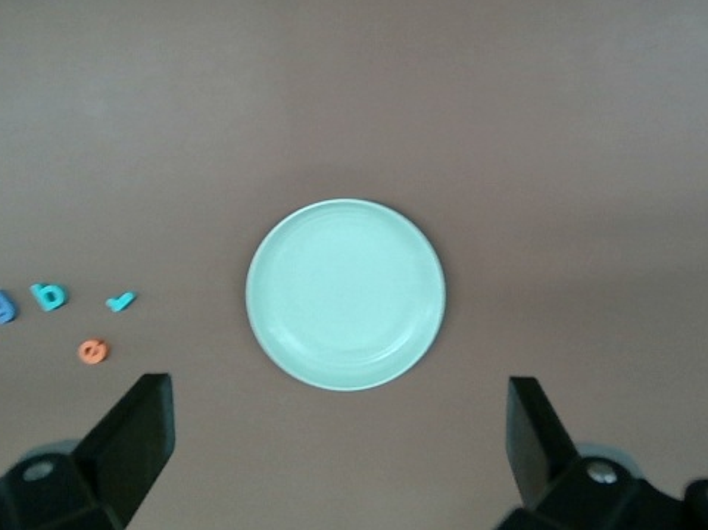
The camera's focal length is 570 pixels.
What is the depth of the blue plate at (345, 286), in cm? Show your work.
Actual size ≈ 19.9 cm
Edges: (246, 294), (443, 294)
Apparent size = 443 - 246 = 197 px
Depth = focal length * actual size / apparent size = 570 * 19.9 / 197 = 57.6 cm
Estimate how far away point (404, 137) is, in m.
0.583
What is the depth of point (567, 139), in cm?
58.2
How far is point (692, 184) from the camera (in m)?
0.585
